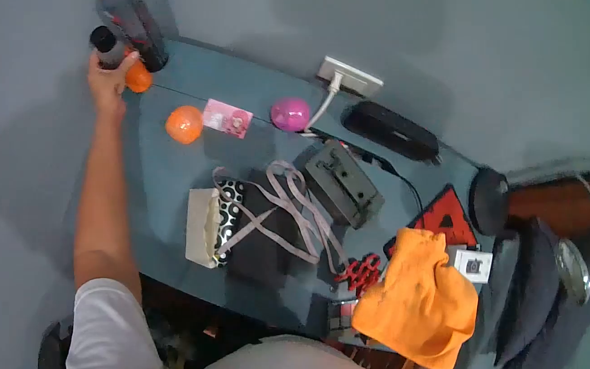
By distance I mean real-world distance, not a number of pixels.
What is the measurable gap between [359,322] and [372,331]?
0.024m

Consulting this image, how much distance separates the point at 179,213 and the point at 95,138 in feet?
0.707

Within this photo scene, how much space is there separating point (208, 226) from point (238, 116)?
0.730 feet

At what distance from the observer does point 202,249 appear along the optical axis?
412mm

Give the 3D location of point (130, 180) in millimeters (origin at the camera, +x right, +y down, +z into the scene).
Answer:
(-312, -8, 465)

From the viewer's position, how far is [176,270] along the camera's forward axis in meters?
0.468

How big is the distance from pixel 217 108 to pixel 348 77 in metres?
0.266

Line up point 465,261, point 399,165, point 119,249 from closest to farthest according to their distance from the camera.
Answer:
point 119,249, point 465,261, point 399,165

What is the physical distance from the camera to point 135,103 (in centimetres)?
48.1

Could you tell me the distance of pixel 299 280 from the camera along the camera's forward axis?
1.648 ft

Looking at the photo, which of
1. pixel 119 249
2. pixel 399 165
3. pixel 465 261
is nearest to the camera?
pixel 119 249

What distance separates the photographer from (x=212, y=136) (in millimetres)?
503

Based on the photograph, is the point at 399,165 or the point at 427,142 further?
the point at 399,165

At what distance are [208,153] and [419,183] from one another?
47.0cm

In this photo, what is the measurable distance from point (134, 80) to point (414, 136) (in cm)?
56.2

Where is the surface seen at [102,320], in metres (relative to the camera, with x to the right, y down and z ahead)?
(-0.166, 0.125, 0.183)

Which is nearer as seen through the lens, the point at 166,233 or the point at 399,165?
the point at 166,233

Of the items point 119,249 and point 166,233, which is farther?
point 166,233

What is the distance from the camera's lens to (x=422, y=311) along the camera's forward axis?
0.308 metres

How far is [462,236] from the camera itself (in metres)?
0.582

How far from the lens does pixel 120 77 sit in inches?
13.74

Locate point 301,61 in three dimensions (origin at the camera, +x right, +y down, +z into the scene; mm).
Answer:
(20, -251, 532)

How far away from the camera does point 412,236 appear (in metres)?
0.309
